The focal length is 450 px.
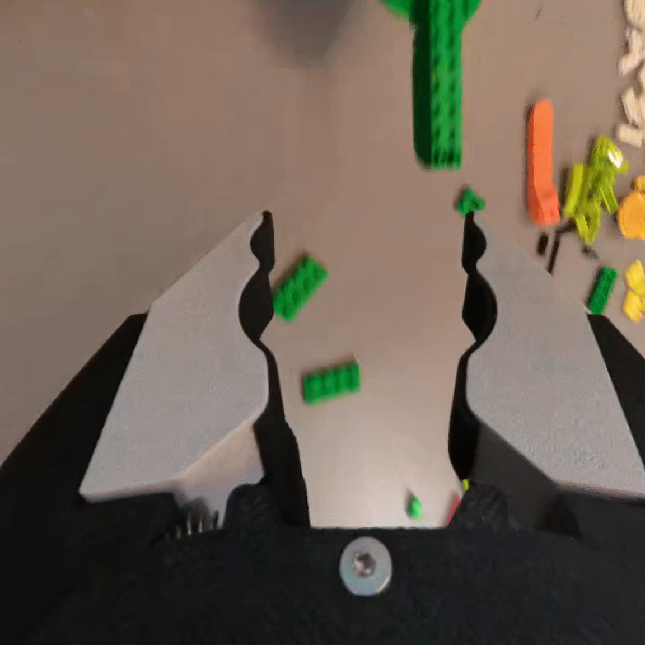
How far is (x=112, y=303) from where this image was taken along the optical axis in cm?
20.2

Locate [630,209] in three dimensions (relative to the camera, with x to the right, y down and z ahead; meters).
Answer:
(0.220, -0.082, 0.290)

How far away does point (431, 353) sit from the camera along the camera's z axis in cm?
28.0

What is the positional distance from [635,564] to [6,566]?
0.07 m

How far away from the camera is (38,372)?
203 mm

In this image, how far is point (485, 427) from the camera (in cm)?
7.0

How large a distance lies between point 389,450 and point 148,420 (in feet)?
0.78

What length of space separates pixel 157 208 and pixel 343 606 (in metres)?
0.18

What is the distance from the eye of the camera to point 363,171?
0.22 metres

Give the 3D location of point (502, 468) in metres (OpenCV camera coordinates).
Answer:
(0.028, 0.021, 0.070)

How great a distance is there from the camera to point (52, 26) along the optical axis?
15.7cm

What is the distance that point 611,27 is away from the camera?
238mm

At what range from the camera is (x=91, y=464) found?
0.237 ft

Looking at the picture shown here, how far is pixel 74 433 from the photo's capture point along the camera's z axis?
7.6 cm

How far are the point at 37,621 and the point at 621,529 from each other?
0.07m

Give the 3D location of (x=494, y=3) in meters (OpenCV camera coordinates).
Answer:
(0.092, -0.170, 0.207)
